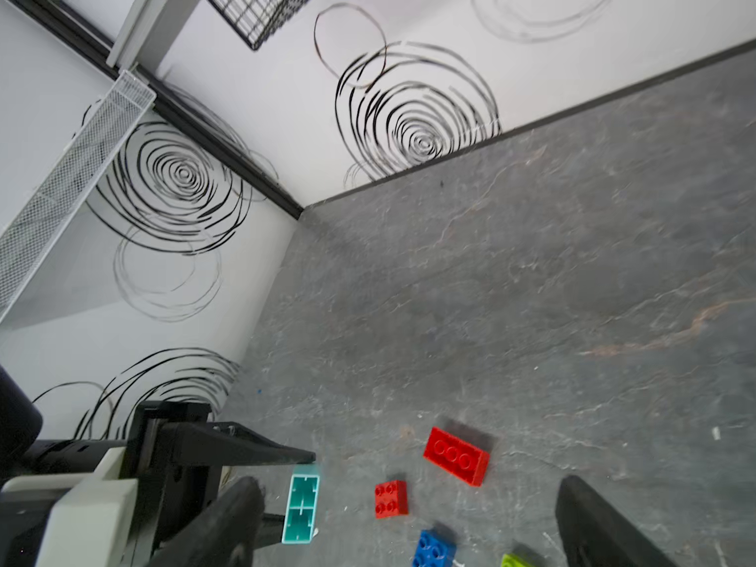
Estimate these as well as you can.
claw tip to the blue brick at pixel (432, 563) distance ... 29 cm
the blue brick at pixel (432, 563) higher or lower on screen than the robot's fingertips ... lower
